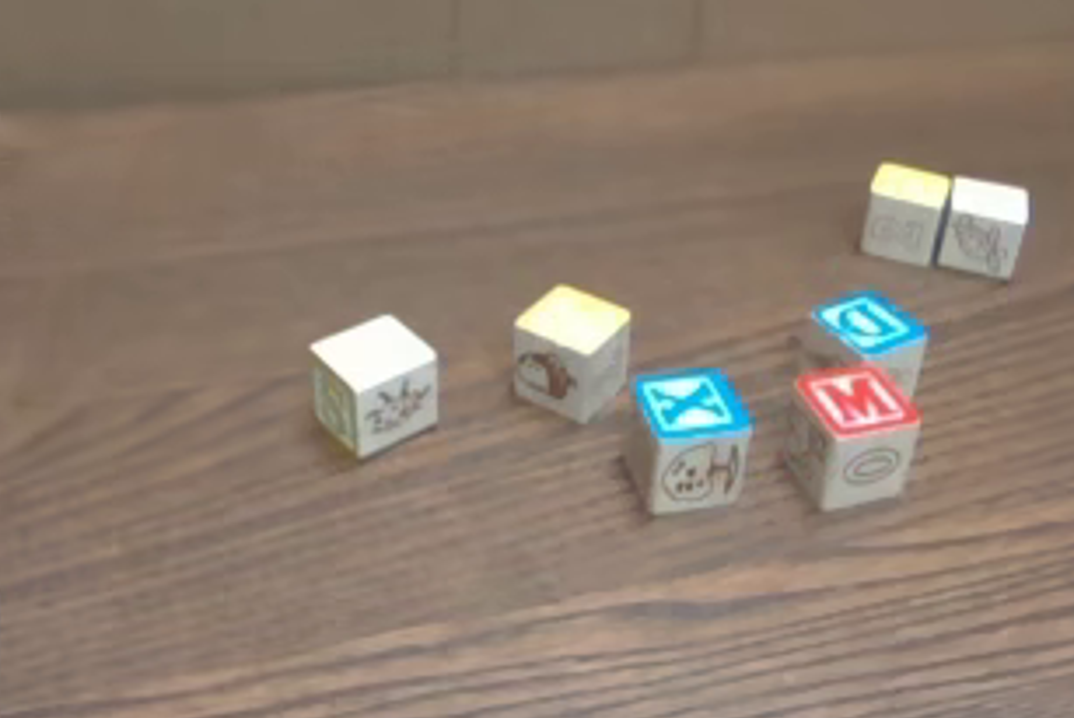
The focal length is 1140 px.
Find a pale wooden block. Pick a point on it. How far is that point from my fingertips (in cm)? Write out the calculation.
Where the fingertips would meet: pixel (553, 619), depth ≈ 9.5 cm
Pale wooden block: pixel (369, 359), depth ≈ 36.1 cm
Ahead = object depth − fingertip depth = 36.1 − 9.5 = 26.6 cm
Right of the fingertips ≈ -6.1 cm
Down from the fingertips ≈ 1.1 cm
Total distance = √(ahead² + right² + down²) = √(26.6² + (-6.1)² + 1.1²) = 27.3 cm
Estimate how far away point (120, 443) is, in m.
0.366
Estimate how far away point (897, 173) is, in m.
0.492
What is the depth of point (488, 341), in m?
0.424
